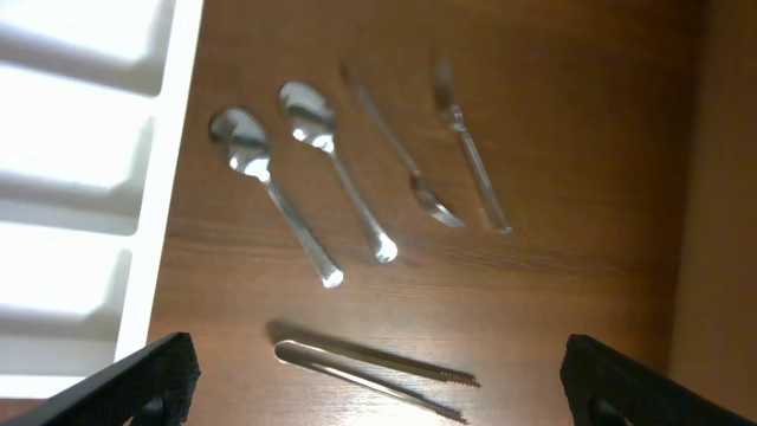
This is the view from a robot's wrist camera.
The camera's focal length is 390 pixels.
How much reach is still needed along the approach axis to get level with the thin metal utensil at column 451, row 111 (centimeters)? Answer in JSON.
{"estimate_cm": 34.1}
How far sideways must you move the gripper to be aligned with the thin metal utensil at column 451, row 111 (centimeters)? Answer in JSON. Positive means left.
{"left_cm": -7.8}
